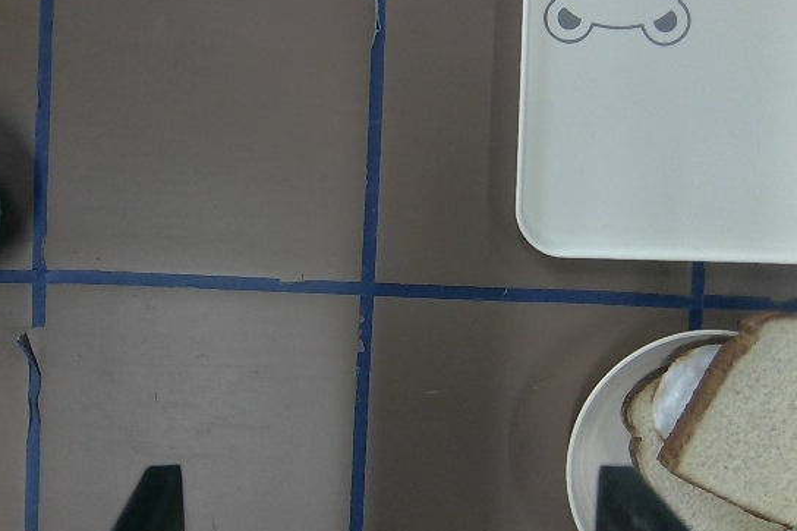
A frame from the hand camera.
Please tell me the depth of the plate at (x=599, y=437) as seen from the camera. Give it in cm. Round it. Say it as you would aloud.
Forty-nine centimetres
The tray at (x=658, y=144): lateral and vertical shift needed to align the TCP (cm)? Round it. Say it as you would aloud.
Right: twenty-two centimetres, then up: nine centimetres
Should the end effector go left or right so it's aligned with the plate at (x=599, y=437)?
Right
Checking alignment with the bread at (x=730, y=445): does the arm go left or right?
Right
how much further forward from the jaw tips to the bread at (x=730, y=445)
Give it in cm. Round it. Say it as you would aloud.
Twenty-eight centimetres
